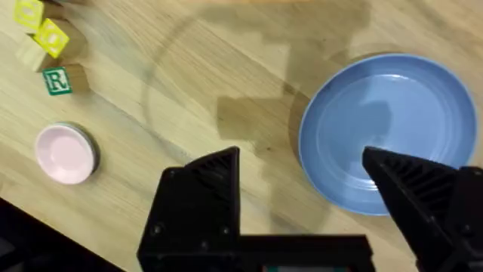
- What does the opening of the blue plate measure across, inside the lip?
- ~16.9 centimetres.
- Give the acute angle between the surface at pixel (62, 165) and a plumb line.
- ~85°.
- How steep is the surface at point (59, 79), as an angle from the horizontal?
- ~5°.
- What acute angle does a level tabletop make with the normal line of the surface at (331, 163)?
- ~86°.
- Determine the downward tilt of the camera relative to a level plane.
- ~73°.
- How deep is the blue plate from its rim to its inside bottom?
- ~1.7 centimetres.
